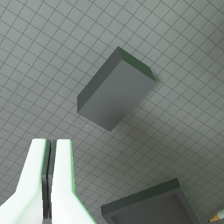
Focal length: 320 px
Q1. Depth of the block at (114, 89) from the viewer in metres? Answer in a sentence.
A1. The block at (114, 89) is at a depth of 0.248 meters.

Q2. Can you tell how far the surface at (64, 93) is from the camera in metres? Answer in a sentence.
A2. The range from the camera to the surface at (64, 93) is 0.275 meters.

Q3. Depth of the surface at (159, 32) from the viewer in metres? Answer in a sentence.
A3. The camera is separated from the surface at (159, 32) by 0.252 meters.

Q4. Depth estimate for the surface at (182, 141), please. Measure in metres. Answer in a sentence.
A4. Looking through the camera, the surface at (182, 141) is about 0.319 meters away.

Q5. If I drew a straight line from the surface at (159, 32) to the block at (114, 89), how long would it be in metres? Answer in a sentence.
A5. Taking depth into account, the surface at (159, 32) and the block at (114, 89) are 0.057 meters apart.

